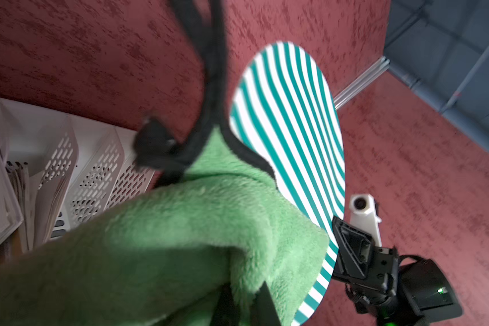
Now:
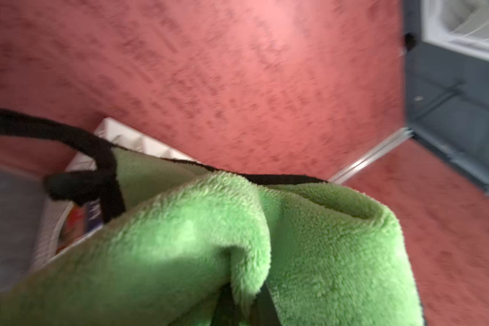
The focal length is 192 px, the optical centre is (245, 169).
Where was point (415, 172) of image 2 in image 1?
[391, 111]
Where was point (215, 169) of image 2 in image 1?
moved
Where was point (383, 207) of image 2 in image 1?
moved
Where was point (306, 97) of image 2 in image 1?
[268, 18]
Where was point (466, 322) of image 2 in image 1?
[427, 255]
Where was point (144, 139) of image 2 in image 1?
[9, 108]
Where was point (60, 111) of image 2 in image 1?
out of view
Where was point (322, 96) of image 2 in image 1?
[290, 16]
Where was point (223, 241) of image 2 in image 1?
moved
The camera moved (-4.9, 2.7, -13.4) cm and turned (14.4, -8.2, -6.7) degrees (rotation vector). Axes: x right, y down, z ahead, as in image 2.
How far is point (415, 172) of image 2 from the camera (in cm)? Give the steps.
In image 1: (391, 111)
Lens distortion: small
With the camera's turn undone = (391, 111) rotated by (-14.4, 8.2, 6.7) degrees = (437, 177)
Disparity in x = 437 − 415 = 22 px
Pixels from centre = 437 − 245 = 192 px
Depth = (focal length × move right − pixels from centre × move ahead) ÷ disparity = (192 × (-4.9) − 192 × (-13.4)) ÷ 22 = (-940.8 − (-2572.8)) ÷ 22 = 1632 ÷ 22 = 74.2 cm
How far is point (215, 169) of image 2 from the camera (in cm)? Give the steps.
In image 1: it moved, so can't triangulate
Depth by eye ≈ 10.9 cm
